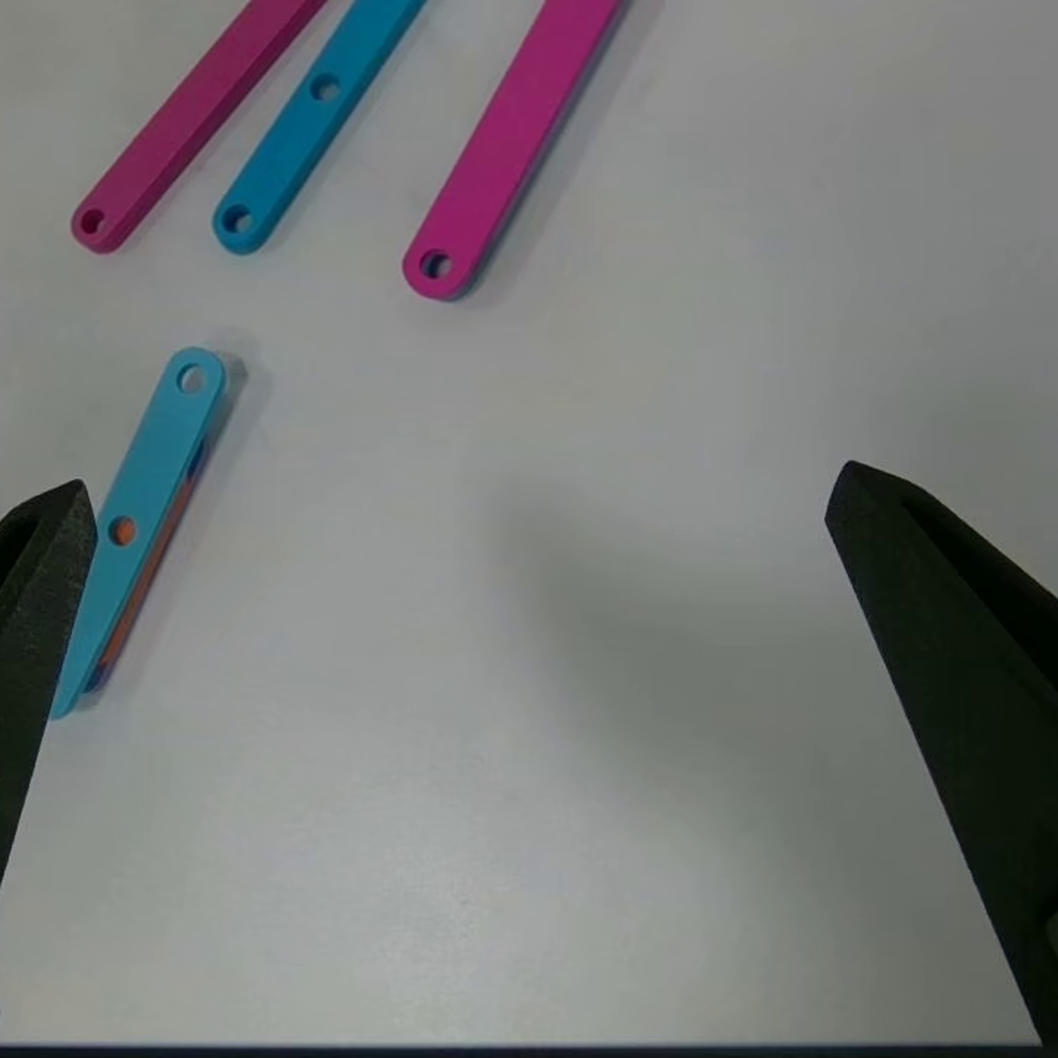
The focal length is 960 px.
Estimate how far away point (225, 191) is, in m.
0.312
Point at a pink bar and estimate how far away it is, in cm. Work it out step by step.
Position in the image: (476, 200)
Opposite edges: (478, 123), (541, 158)
Size in the image = sqrt((541 - 478)**2 + (158 - 123)**2) = 72 px
Actual size ~ 2.2 cm
Distance from the camera = focal length * actual size / size in the image = 960 * 2.2 / 72 = 29.3 cm
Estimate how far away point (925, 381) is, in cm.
24.3
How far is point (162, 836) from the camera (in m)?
0.275
